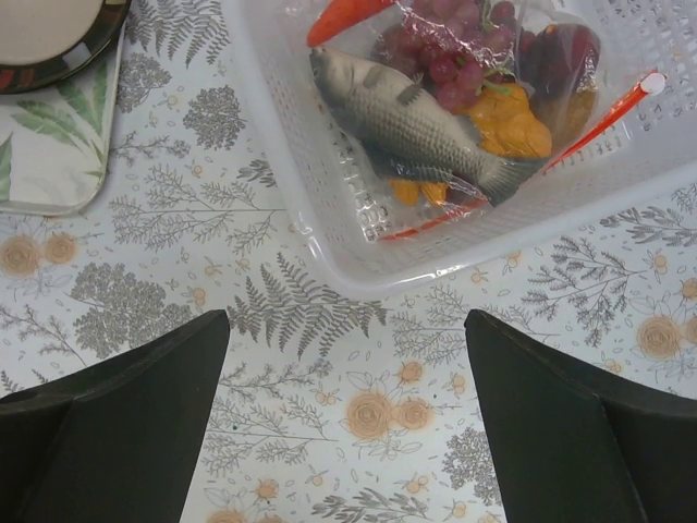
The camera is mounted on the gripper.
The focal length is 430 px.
Question: Which is at less depth: the grapes seen at (447, 56) or pixel (551, 302)? Answer in a sentence.
Answer: It looks like the grapes seen at (447, 56) is nearer.

Question: i need the depth for the zip-top bag seen at (512, 65)
Roughly is fine. Tell me briefly.
Answer: 30cm from the camera.

Question: Find the distance between the zip-top bag seen at (512, 65) and the grapes seen at (447, 56). Roughly is fine. Answer in a sentence.
Answer: My estimate is 5cm.

Question: Please give distance of pixel (368, 351) from pixel (354, 183). Roughly is fine. Answer in a sentence.
Answer: I get 16cm.

Question: Find the distance between pixel (354, 183) and the camera. Roughly is fine. Tell me briefly.
Answer: Approximately 40cm.

Question: Guess how far pixel (638, 397) is from the lens. Roughly is fine. Tell me briefly.
Answer: Estimated at 7cm.

Question: In terms of distance to the camera, which is greater: pixel (368, 351) or pixel (304, 207)? Answer in a sentence.
Answer: Pixel (368, 351) lies farther out.

Question: depth check: pixel (304, 227) beyond pixel (74, 27)?
Answer: No.

